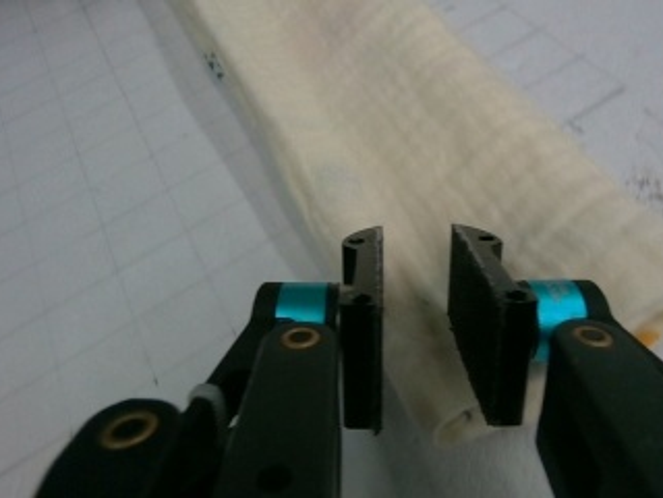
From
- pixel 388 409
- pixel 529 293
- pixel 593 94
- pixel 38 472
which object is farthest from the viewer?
pixel 593 94

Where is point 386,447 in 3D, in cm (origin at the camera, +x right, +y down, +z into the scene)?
(1.3, 4.5, 10.2)

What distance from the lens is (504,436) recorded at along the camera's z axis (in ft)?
0.308

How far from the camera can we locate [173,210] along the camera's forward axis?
15.1 cm

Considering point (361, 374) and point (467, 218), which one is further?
point (467, 218)

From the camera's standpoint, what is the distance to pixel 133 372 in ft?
0.412

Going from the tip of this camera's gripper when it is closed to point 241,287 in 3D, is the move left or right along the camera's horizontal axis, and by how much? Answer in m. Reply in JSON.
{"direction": "left", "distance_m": 0.044}

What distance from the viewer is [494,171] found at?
0.375 ft

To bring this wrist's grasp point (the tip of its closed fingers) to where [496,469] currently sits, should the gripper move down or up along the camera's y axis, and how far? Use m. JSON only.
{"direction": "down", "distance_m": 0.042}

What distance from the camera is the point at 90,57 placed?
0.207 m

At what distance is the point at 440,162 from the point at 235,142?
0.075m

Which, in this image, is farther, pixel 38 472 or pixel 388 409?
pixel 38 472

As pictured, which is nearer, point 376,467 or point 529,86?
point 376,467

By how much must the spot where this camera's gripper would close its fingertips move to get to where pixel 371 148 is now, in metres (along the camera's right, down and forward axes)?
(-0.006, -0.037, 0.026)

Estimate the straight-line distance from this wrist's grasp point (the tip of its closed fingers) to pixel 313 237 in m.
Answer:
0.028

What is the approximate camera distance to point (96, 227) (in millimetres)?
155

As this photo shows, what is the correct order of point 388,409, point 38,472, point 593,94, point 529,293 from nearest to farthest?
point 529,293, point 388,409, point 38,472, point 593,94

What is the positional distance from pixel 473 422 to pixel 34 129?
0.194m

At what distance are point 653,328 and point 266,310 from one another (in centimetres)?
7.8

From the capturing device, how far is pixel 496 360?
6.9 cm

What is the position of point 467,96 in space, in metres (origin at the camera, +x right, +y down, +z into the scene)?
(0.041, -0.046, 0.133)

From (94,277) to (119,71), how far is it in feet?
0.325

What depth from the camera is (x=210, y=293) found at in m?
0.133

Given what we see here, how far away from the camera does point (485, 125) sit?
0.406ft

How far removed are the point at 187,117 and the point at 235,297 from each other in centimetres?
8.1

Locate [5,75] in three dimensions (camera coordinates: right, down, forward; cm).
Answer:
(-14.4, -7.7, 21.2)

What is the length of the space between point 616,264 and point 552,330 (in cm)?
3.6
